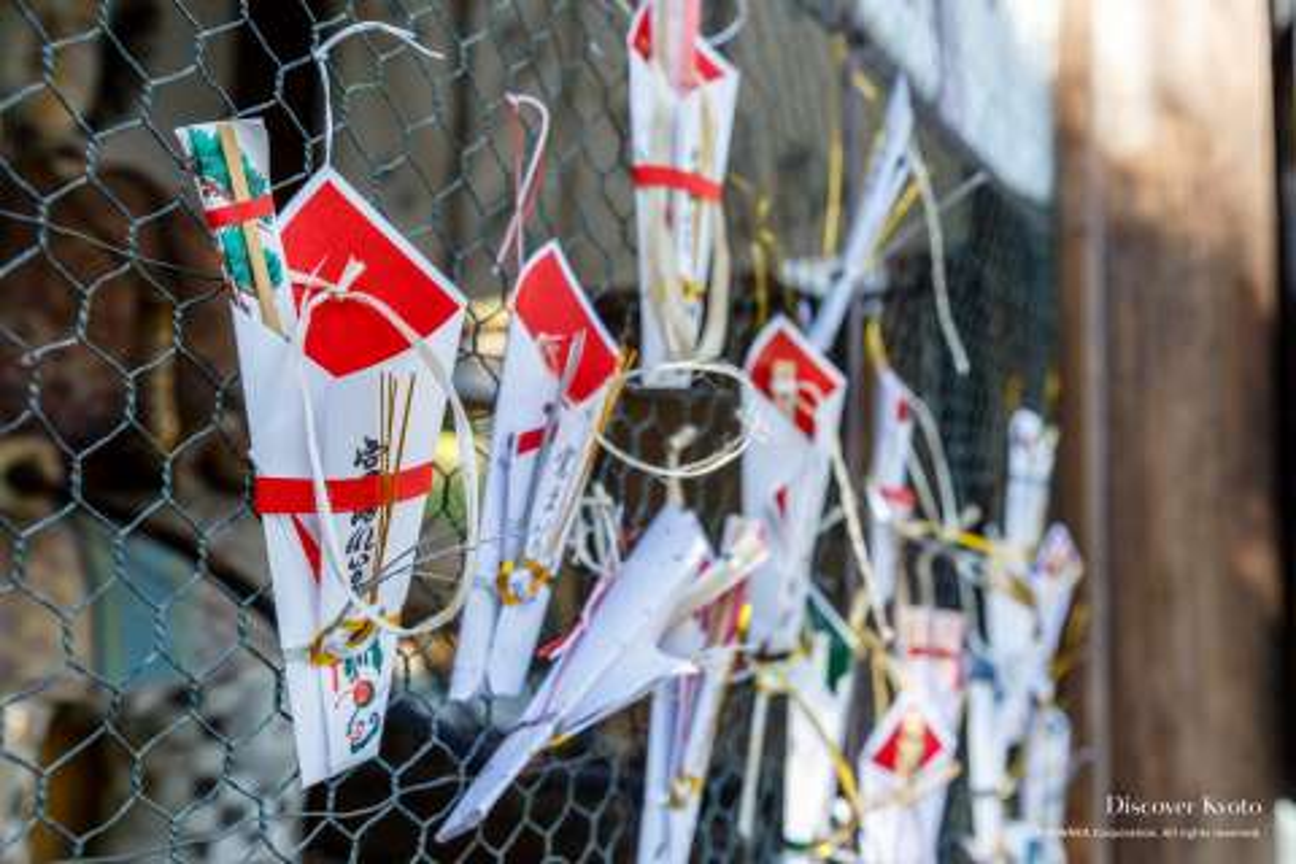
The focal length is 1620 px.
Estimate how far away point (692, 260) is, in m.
0.56
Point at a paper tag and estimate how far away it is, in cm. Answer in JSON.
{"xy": [533, 465], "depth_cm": 48.3}
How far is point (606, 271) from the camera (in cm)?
57.8
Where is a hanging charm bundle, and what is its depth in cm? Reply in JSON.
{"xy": [336, 419], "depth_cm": 40.8}
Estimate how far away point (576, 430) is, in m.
0.49
